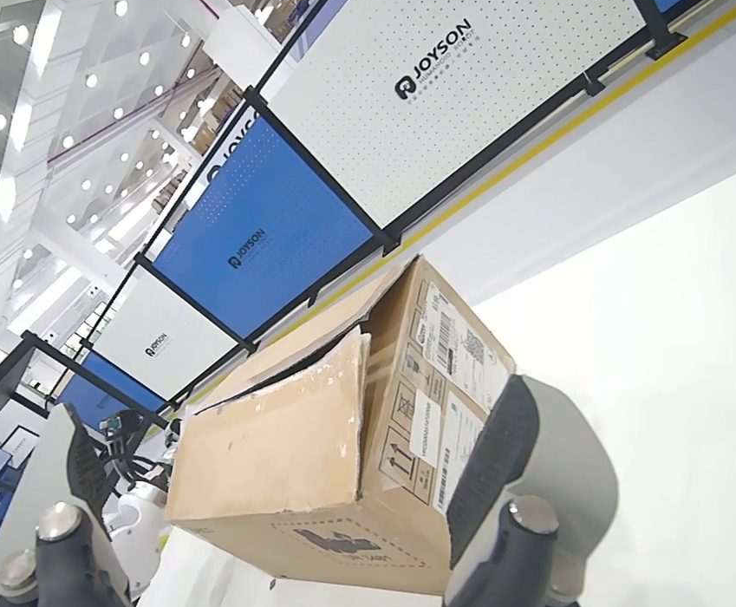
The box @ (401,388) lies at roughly 0.30 m from the camera.
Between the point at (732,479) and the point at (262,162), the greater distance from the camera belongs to the point at (262,162).
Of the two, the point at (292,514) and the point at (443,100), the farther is the point at (443,100).
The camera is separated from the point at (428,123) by 2.33 m.
